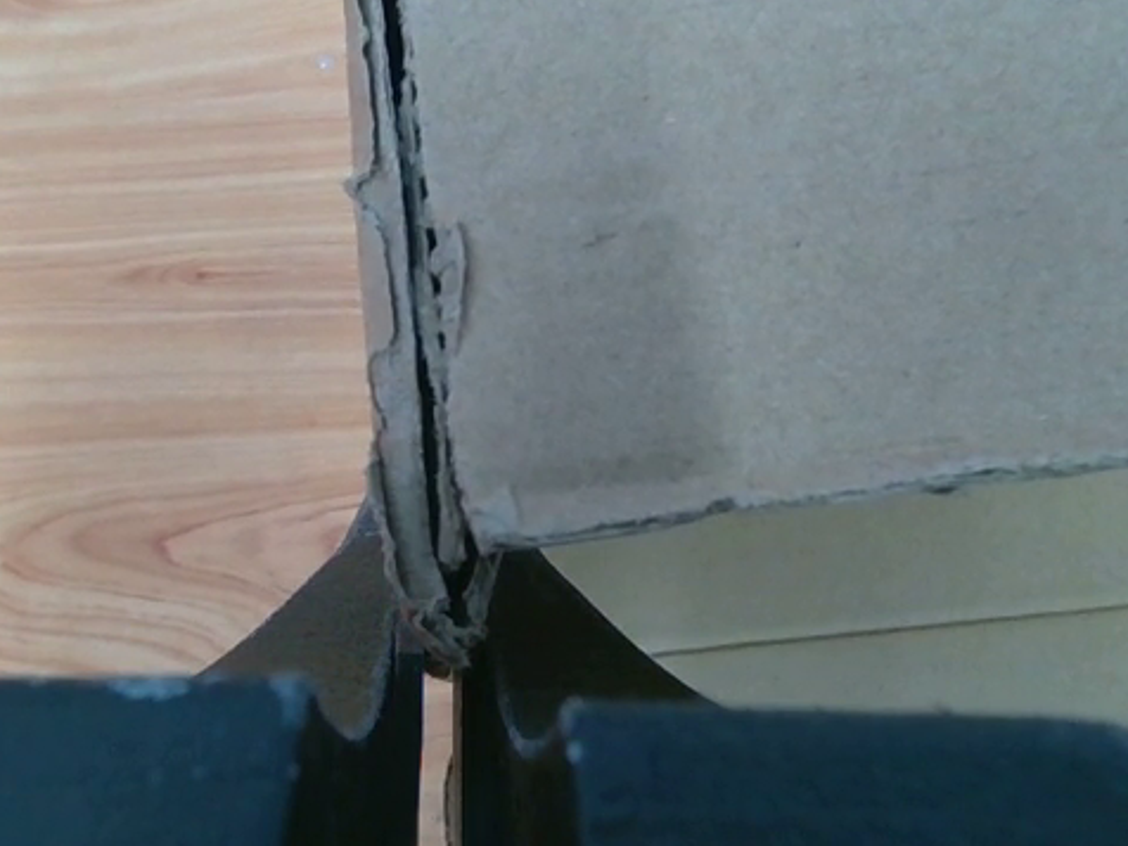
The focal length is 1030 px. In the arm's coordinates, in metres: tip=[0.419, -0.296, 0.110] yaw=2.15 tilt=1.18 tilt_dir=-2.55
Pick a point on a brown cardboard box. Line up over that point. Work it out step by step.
Brown cardboard box: at (896, 181)
Spot straight below the gripper: (442, 487)
Offset right in the picture ≈ 0.036 m
Offset up in the picture ≈ 0.008 m
Picture right, in the arm's axes = (cos(yaw), sin(yaw)) = (cos(2.15), sin(2.15)) = (-0.547, 0.837)
Picture up, in the arm's axes = (-sin(yaw), cos(yaw)) = (-0.837, -0.547)
Move = offset right × picture right + offset up × picture up = 0.036 × (-0.547, 0.837) + 0.008 × (-0.837, -0.547) = (-0.026, 0.026) m
Target = tip + move = (0.419, -0.296) + (-0.026, 0.026) = (0.393, -0.270) m
Distance to move = √((-0.026)² + 0.026²) = 0.037 m
Lined up before the move (within 0.02 m)? 0.037 ≥ 0.02, so no
